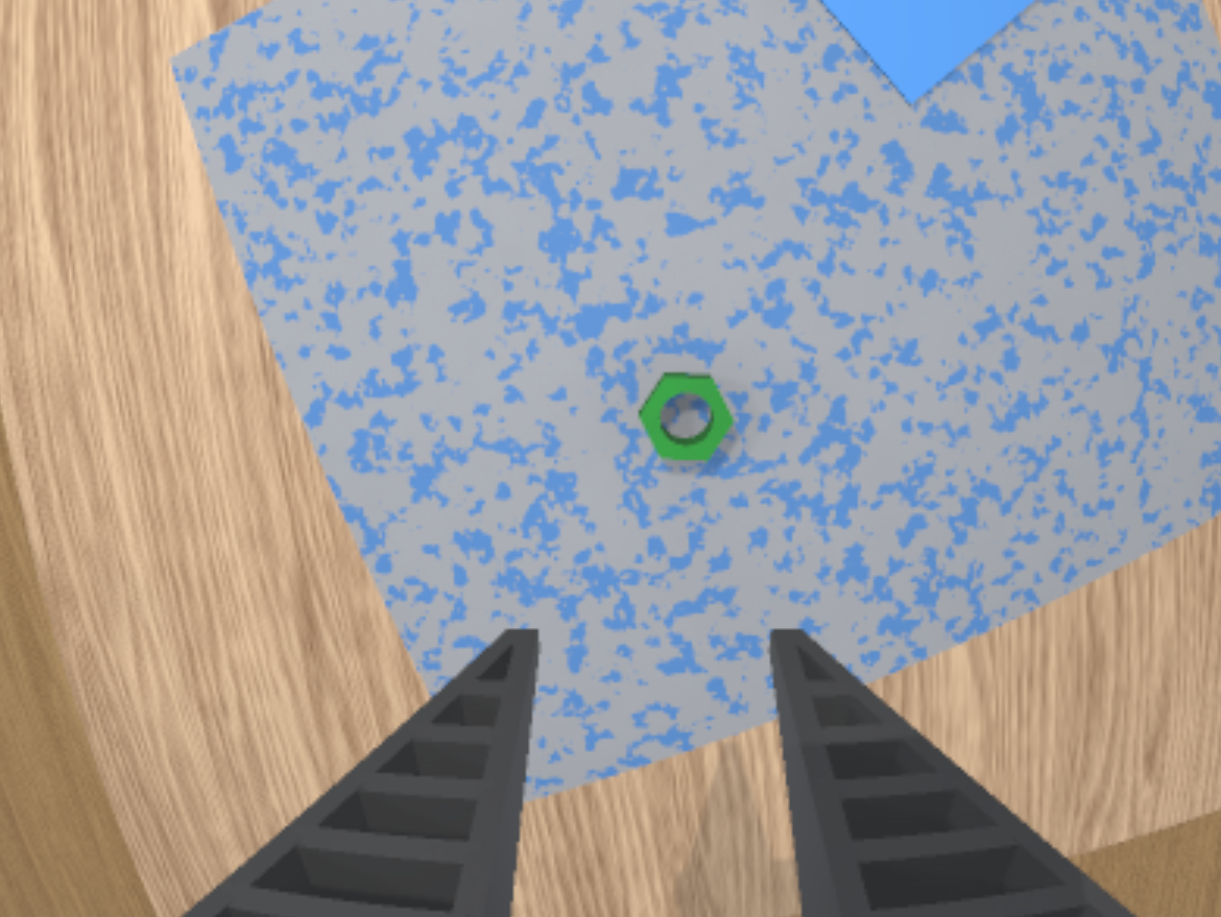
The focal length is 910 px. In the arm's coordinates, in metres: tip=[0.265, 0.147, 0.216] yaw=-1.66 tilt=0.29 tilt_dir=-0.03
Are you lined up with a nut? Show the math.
Nut: pixel (699, 439)
Going straight down, the gripper lands at: (655, 416)
Gap right in the picture ~ 0.017 m
Gap up in the picture ~ -0.010 m
Picture right, in the arm's axes = (cos(yaw), sin(yaw)) = (cos(-1.66), sin(-1.66)) = (-0.089, -0.996)
Picture up, in the arm's axes = (-sin(yaw), cos(yaw)) = (0.996, -0.089)
Move = gap right * picture right + gap up * picture up = 0.017 * (-0.089, -0.996) + (-0.010) * (0.996, -0.089) = (-0.011, -0.016) m
Target = tip + move = (0.265, 0.147) + (-0.011, -0.016) = (0.254, 0.131) m
Length of the move = sqrt((-0.011)**2 + (-0.016)**2) = 0.019 m
Lined up (within 0.02 m)? 0.019 < 0.02, so yes
